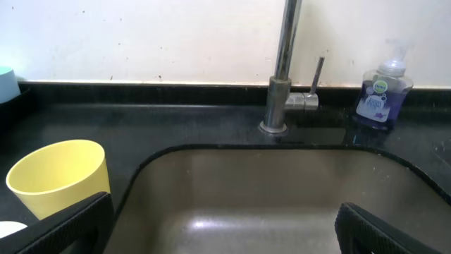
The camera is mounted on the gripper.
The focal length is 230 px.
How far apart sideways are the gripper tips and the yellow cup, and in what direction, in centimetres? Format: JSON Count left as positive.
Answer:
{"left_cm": 17.5}
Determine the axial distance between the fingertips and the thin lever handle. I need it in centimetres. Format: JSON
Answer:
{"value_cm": 32.2}
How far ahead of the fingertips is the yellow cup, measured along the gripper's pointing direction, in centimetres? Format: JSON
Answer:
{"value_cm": 11.1}
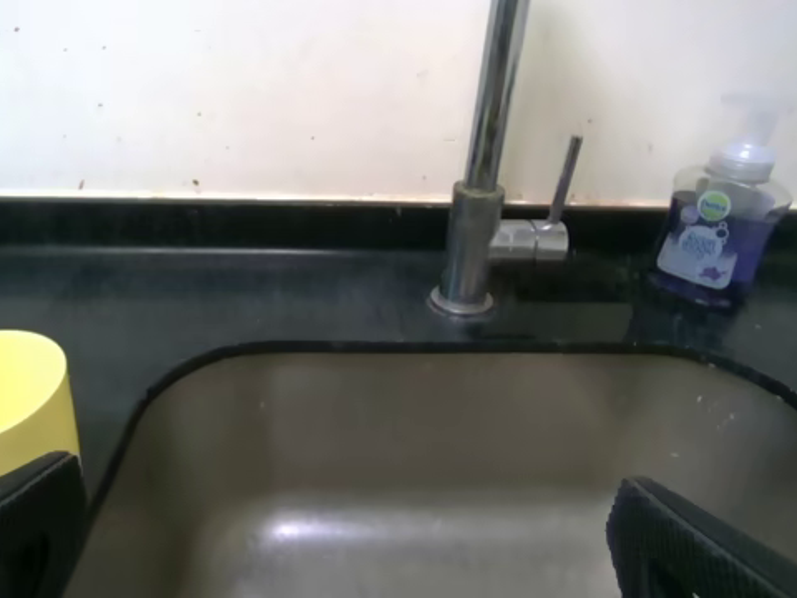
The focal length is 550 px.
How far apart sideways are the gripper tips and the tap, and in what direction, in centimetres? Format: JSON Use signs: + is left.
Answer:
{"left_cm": -9.8}
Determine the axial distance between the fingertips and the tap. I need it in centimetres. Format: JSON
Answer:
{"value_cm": 30.6}
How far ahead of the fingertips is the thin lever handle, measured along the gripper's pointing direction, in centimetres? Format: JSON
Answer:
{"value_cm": 32.2}
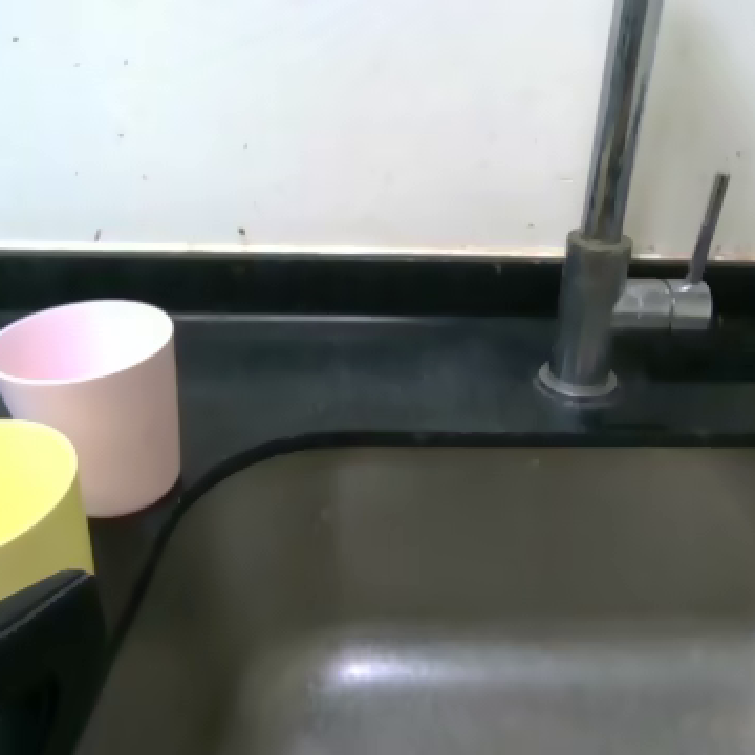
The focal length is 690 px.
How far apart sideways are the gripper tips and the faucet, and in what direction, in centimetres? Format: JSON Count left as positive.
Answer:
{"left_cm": -9.6}
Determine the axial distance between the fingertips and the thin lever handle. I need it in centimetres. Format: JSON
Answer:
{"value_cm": 32.4}
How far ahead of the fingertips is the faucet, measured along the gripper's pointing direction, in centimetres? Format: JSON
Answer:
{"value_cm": 30.6}
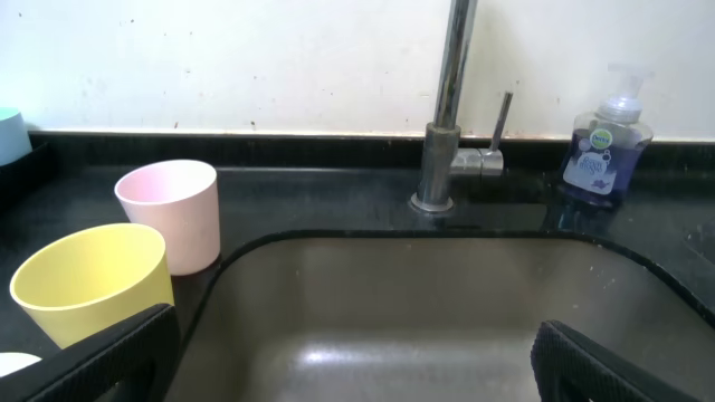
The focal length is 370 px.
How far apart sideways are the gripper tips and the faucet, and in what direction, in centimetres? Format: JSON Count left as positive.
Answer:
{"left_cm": -9.6}
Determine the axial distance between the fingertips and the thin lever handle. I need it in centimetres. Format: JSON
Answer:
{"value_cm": 32.4}
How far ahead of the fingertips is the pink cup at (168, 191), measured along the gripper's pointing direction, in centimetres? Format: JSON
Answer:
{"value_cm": 21.4}
